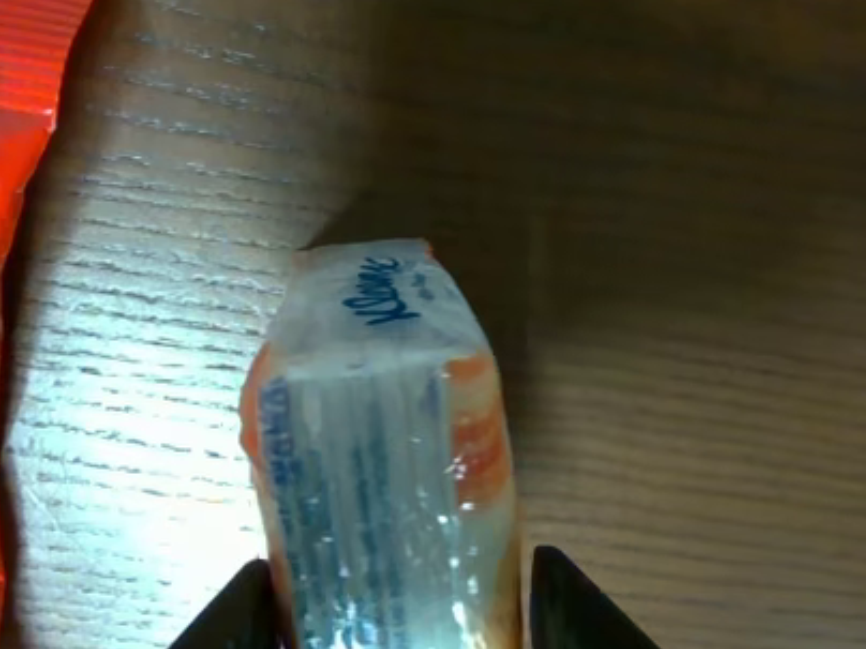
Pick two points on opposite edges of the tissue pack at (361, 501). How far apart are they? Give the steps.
Actual size: about 2.9 cm
Endpoints: (263, 511), (513, 486)
Size in the image = sqrt((513 - 263)^2 + (511 - 486)^2) = 251 px
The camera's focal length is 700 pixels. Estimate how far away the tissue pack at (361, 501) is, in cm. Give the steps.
Depth = focal length * actual size / size in the image = 700 * 2.9 / 251 = 8.1 cm
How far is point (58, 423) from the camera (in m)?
0.126
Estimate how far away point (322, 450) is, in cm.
7.5
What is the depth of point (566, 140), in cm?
11.3
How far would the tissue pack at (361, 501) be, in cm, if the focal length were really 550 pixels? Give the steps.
Depth = focal length * actual size / size in the image = 550 * 2.9 / 251 = 6.4 cm
